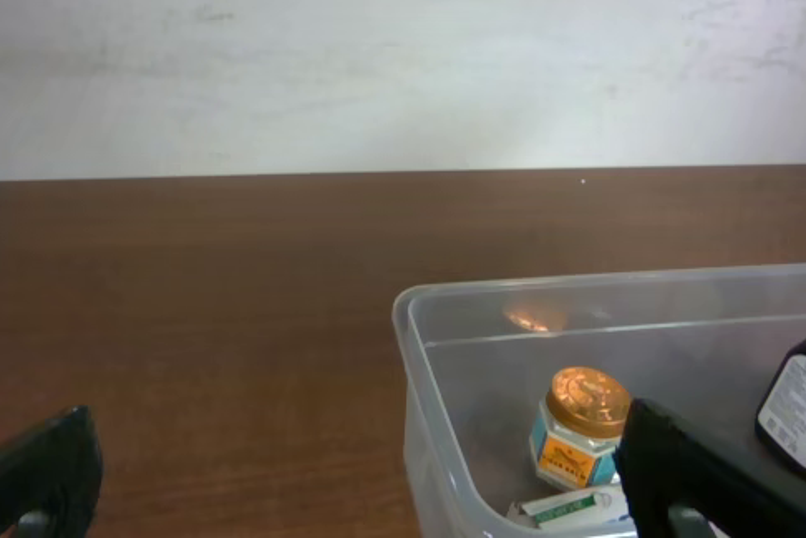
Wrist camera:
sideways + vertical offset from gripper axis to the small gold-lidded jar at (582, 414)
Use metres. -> Move the gripper 0.103 m right and 0.112 m down.
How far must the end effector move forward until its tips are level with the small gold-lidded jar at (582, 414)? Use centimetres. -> About 12.0 cm.
